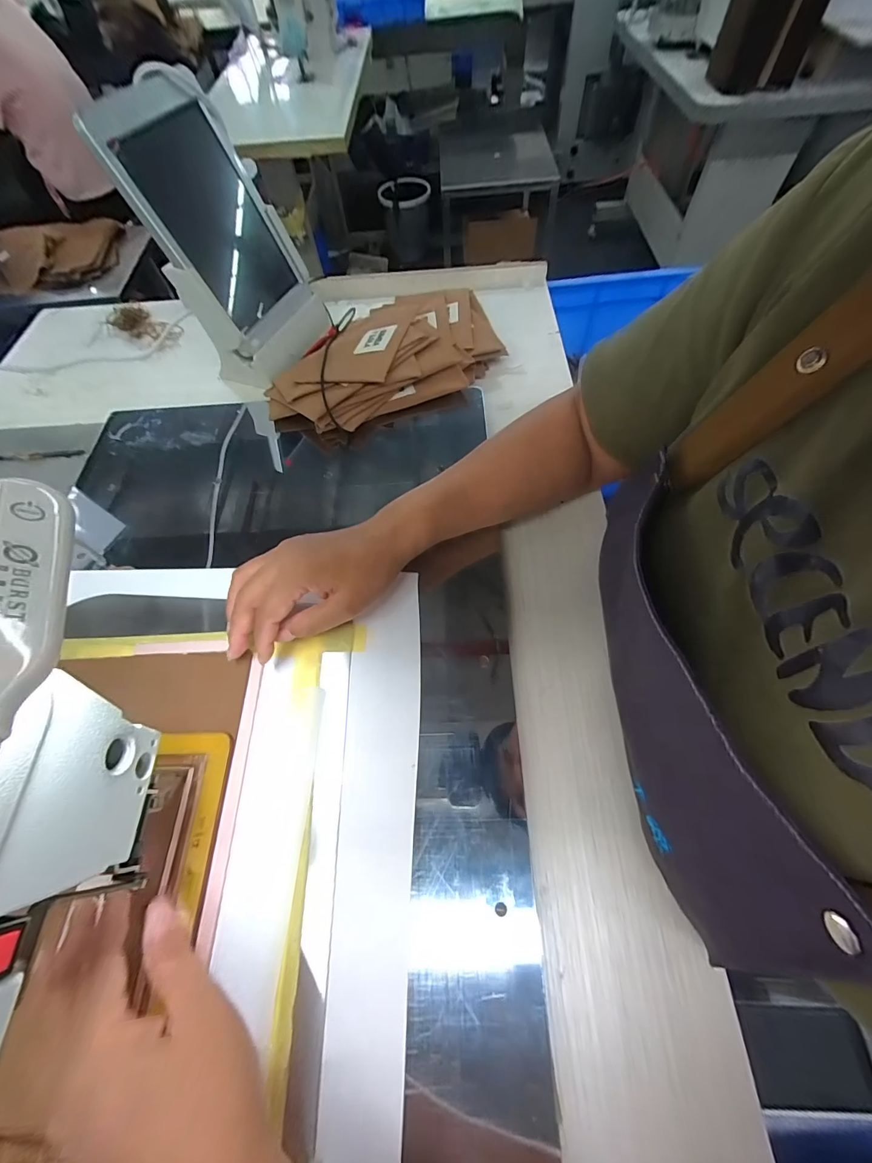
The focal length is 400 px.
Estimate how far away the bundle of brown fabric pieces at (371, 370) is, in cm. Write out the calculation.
Endpoints: (268, 409), (490, 322)
True span ≈ 29.8 cm
Apparent span = sqrt((490 - 268)^2 + (409 - 322)^2) = 238 px
Distance = focal length * true span / apparent span = 400 * 29.8 / 238 = 50.1 cm
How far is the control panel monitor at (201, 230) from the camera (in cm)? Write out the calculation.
Endpoints: (130, 84), (293, 365)
True span ≈ 37.6 cm
Apparent span = sqrt((293 - 130)^2 + (365 - 84)^2) = 325 px
Distance = focal length * true span / apparent span = 400 * 37.6 / 325 = 46.3 cm
